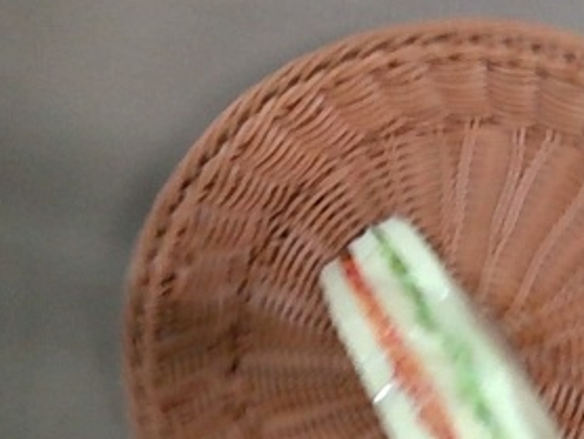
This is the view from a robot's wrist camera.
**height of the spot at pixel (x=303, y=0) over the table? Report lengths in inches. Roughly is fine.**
roughly 0 inches

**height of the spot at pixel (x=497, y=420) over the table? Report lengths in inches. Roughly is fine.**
roughly 4 inches

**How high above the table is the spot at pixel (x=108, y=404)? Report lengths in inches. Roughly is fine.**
roughly 0 inches

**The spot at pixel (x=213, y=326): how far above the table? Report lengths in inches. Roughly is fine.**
roughly 1 inch

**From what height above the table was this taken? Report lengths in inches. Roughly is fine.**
roughly 15 inches

